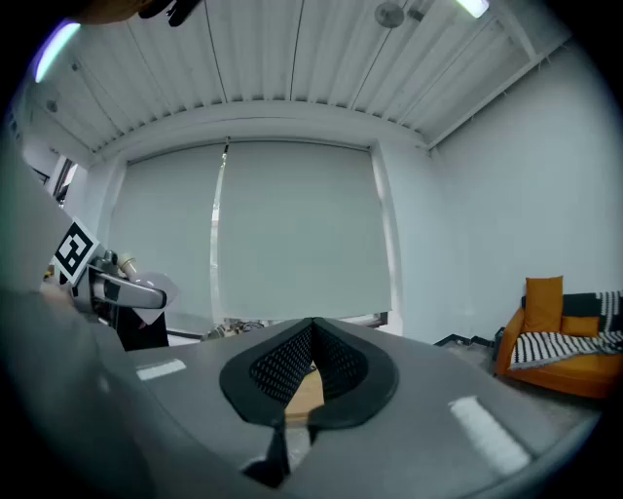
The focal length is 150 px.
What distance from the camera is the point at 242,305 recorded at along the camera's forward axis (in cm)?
119.5

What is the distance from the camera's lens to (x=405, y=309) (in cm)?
121.4

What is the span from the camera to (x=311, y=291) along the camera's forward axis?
1302 mm

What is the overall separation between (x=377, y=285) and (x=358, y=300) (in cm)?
25.1

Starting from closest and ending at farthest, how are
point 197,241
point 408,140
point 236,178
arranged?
point 197,241 < point 236,178 < point 408,140

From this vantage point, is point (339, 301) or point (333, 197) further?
point (333, 197)

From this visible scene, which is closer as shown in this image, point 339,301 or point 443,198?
point 339,301

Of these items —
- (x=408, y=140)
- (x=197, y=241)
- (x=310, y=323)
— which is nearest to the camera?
(x=310, y=323)

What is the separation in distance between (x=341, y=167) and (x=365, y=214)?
2.048 ft

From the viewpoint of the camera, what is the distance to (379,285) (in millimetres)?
1396

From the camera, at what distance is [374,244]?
1460 millimetres

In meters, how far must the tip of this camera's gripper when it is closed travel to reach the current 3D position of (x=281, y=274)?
1.23

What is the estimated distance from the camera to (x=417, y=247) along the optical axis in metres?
1.34

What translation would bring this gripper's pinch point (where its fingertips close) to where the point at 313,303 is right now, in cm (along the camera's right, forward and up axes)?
(0.4, 118.1, -47.2)

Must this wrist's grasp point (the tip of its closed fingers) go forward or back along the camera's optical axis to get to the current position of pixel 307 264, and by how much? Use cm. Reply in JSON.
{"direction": "forward", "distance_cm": 122.6}

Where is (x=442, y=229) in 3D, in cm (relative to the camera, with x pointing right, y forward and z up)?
(158.0, 146.8, 20.5)

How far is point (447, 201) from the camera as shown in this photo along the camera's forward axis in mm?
1558

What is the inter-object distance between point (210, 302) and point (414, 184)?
2513 millimetres

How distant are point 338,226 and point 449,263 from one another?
1466 mm

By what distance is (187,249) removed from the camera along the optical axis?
1158mm

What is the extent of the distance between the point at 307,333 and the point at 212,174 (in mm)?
1821

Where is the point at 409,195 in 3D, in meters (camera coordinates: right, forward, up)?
(1.069, 1.438, 0.571)

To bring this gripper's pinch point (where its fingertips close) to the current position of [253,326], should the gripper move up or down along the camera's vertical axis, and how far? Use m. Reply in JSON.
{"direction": "down", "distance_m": 0.574}

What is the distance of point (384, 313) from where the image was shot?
4.834 feet

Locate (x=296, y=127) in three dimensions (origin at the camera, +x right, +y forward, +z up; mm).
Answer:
(-203, 1394, 1350)

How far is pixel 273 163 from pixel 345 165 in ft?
2.68

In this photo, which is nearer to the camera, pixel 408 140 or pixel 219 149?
pixel 219 149
